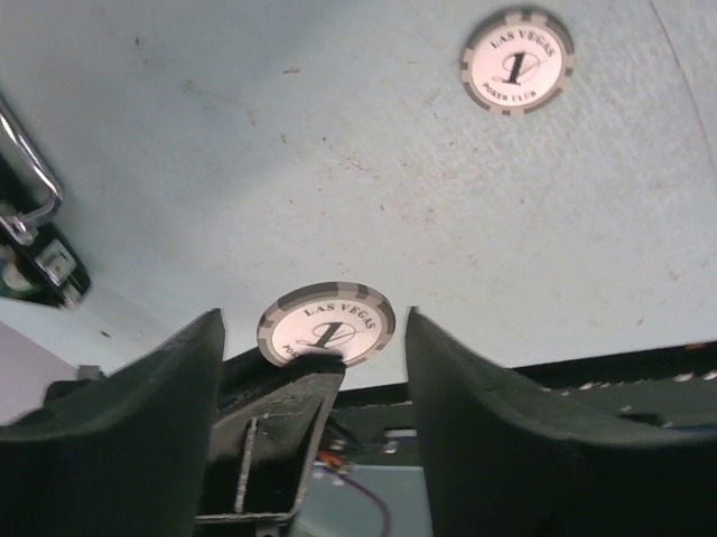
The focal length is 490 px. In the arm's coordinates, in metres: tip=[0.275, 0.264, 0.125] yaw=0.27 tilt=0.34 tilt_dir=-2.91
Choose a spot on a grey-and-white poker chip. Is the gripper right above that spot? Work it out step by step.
Grey-and-white poker chip: pixel (333, 318)
Where the gripper would land: (313, 323)
Offset right in the image ≈ 0.008 m
Offset up in the image ≈ 0.013 m
Image right, in the arm's axes = (cos(yaw), sin(yaw)) = (cos(0.27), sin(0.27)) = (0.964, 0.267)
Image up, in the arm's axes = (-sin(yaw), cos(yaw)) = (-0.267, 0.964)
Move = offset right * image right + offset up * image up = 0.008 * (0.964, 0.267) + 0.013 * (-0.267, 0.964) = (0.004, 0.015) m
New position = tip + move = (0.275, 0.264) + (0.004, 0.015) = (0.279, 0.279) m
Distance to move = sqrt(0.004^2 + 0.015^2) = 0.016 m
Lined up (within 0.02 m)? 0.016 < 0.02, so yes
